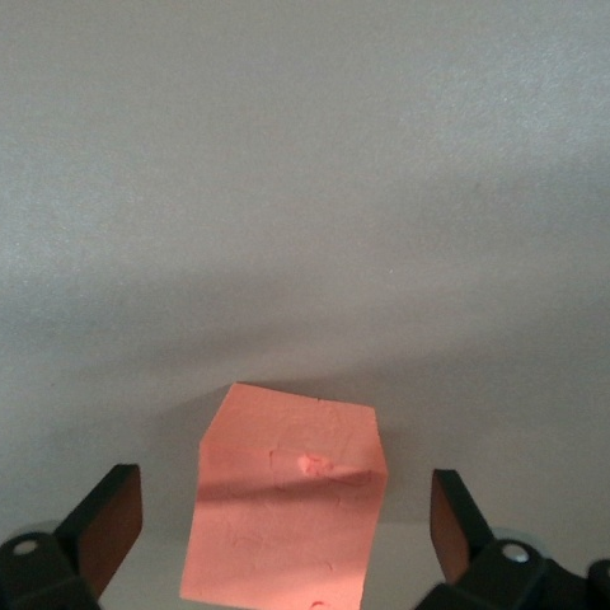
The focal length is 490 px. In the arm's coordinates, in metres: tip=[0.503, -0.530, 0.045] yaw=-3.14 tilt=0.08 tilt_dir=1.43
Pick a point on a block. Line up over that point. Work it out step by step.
Block: at (286, 502)
Where the gripper would land: (286, 496)
Error right in the image ≈ 0.000 m
Error up in the image ≈ 0.001 m
Image right, in the arm's axes = (cos(yaw), sin(yaw)) = (cos(-3.14), sin(-3.14)) = (-1.000, -0.002)
Image up, in the arm's axes = (-sin(yaw), cos(yaw)) = (0.002, -1.000)
Move = error right × image right + error up × image up = 0.000 × (-1.000, -0.002) + 0.001 × (0.002, -1.000) = (0.000, -0.001) m
Target = tip + move = (0.503, -0.530) + (0.000, -0.001) = (0.503, -0.531) m
Distance to move = √(0.000² + (-0.001)²) = 0.001 m
Lined up before moving (within 0.02 m)? 0.001 < 0.02, so yes
